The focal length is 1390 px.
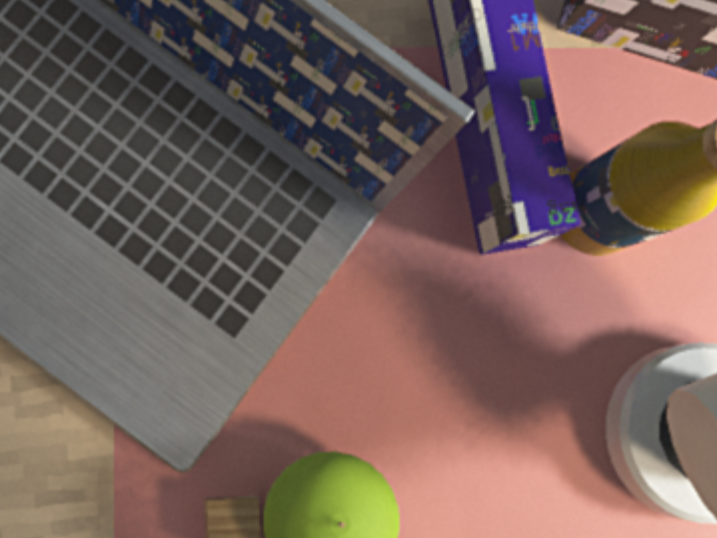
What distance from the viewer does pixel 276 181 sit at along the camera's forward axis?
35.01 inches

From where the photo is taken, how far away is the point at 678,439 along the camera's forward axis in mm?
815

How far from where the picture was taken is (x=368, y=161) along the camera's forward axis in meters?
0.83

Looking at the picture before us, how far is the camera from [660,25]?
0.89m

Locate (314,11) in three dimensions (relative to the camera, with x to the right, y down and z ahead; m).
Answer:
(-0.022, -0.133, 0.711)

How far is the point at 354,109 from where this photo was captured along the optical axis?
2.570 feet

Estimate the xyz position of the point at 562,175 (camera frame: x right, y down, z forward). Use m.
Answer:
(0.120, -0.056, 0.831)

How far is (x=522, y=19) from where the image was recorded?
0.84 m

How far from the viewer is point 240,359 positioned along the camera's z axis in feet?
2.87

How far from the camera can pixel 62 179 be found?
868 mm
